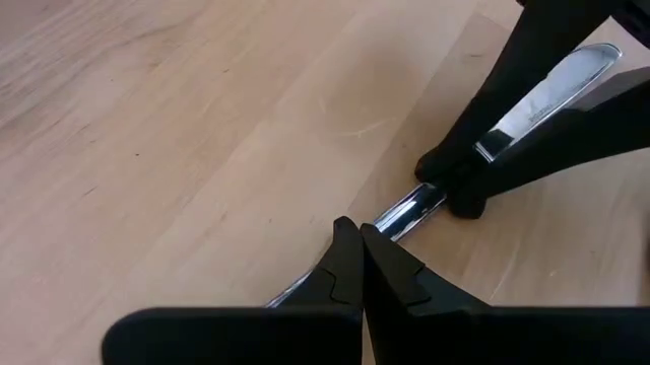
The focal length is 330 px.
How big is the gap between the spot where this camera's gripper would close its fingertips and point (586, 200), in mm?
96

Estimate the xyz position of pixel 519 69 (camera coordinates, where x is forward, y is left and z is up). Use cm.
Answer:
(11.1, -6.5, 4.0)

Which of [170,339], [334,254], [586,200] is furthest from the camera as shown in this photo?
[586,200]

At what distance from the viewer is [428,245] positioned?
0.363 feet

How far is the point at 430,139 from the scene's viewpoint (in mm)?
126

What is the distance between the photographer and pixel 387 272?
0.237ft

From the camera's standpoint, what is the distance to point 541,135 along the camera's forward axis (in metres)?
0.112

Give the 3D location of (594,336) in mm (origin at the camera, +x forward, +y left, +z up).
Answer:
(35, -29, -16)

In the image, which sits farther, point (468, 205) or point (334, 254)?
point (468, 205)

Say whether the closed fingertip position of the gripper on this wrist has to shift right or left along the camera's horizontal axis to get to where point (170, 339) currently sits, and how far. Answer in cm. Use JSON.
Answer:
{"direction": "left", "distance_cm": 2.7}

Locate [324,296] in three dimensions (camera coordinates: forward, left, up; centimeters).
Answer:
(6.2, 0.1, -2.1)

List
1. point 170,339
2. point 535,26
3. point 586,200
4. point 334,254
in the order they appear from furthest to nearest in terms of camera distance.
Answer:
point 586,200 > point 535,26 > point 334,254 > point 170,339

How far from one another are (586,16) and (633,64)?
3.30 inches

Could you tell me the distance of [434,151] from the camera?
0.123 meters

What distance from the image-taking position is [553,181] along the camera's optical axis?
5.14 inches

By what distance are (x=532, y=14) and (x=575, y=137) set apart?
42 mm

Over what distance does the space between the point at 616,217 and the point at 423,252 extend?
3.38 inches

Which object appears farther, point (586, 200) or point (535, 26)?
point (586, 200)

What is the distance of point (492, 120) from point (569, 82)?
51mm

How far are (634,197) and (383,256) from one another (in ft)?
0.405

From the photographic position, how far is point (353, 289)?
0.213 feet

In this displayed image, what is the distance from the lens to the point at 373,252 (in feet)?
0.276

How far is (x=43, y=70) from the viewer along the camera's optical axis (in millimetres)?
114

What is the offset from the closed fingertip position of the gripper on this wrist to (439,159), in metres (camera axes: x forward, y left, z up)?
(0.011, -0.031, 0.029)

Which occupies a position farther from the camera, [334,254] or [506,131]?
[506,131]

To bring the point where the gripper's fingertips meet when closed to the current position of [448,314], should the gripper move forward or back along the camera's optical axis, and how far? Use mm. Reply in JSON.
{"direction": "back", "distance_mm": 66}
